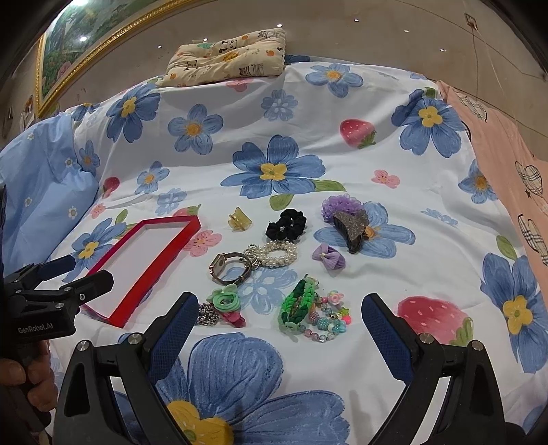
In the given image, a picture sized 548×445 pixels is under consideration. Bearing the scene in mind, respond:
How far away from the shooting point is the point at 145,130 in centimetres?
54.6

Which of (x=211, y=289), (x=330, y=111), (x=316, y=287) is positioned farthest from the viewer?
(x=330, y=111)

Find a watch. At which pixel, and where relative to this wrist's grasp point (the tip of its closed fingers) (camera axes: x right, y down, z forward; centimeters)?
(228, 269), offset (-8.0, 1.8, 19.3)

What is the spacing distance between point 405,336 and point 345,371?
132 millimetres

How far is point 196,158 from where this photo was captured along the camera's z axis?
1.983ft

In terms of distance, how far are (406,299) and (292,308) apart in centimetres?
14.7

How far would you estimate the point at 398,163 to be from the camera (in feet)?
1.66

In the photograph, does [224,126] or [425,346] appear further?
[224,126]

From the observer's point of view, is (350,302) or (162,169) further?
(162,169)

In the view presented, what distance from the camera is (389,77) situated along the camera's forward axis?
0.49m

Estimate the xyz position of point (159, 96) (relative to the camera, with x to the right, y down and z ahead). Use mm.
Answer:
(-390, -454, 498)

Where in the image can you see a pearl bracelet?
(277,255)

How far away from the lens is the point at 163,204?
561 mm

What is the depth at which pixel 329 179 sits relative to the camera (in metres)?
0.53

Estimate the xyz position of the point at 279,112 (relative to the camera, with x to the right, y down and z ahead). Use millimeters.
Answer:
(3, -372, 565)

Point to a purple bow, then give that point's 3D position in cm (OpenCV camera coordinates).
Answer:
[329,257], at (7.1, 3.1, 28.8)

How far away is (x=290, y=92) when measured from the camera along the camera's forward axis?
0.54 meters

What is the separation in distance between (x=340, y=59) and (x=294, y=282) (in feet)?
2.47

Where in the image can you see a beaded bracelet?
[327, 323]

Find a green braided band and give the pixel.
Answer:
(298, 303)

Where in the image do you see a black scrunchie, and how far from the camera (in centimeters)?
(286, 224), 36.6 centimeters

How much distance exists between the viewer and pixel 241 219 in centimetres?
39.7

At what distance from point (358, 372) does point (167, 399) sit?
0.20 meters
